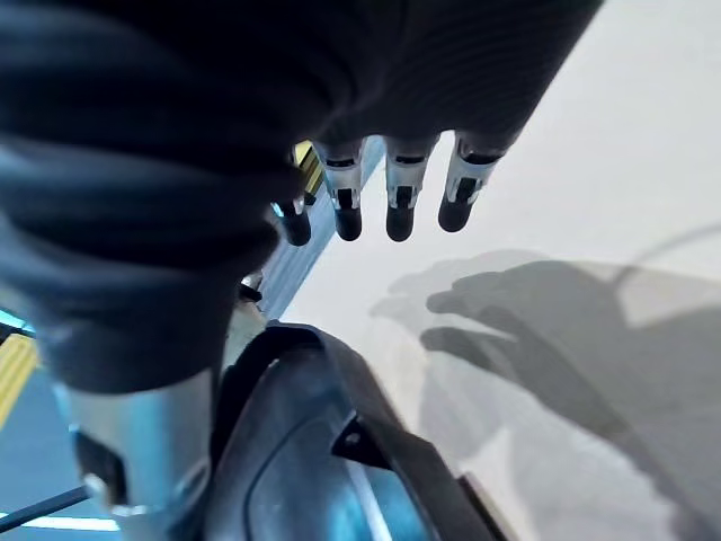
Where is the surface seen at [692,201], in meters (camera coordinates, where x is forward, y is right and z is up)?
(0.116, 0.115, 0.029)

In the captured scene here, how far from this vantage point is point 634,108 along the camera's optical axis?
140 mm

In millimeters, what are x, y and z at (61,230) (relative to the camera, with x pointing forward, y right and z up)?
(50, -40, 8)

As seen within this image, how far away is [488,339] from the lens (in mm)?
154

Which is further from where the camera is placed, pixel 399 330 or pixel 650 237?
pixel 399 330

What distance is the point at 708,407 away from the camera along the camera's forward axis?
0.097 metres

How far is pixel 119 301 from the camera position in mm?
56

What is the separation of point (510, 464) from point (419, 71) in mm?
131

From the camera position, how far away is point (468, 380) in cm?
15.4

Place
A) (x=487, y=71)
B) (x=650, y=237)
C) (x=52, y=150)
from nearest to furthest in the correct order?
(x=52, y=150) → (x=487, y=71) → (x=650, y=237)

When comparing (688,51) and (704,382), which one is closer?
(704,382)

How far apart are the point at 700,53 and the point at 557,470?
0.162 metres

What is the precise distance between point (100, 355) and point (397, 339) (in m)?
0.151

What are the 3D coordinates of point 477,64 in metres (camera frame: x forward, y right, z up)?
(0.065, 0.025, 0.041)

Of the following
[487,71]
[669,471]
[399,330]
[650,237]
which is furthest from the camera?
[399,330]

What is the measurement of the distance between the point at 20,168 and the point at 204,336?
3.7 centimetres

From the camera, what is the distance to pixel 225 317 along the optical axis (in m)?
0.073

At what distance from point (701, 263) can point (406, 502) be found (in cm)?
12.0

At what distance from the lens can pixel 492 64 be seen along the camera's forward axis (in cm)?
6.6

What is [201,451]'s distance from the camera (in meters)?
0.088

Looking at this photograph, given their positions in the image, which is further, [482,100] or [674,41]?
[674,41]

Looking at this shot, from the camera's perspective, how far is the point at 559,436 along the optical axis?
0.122 metres

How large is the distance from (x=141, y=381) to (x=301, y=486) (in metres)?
0.136
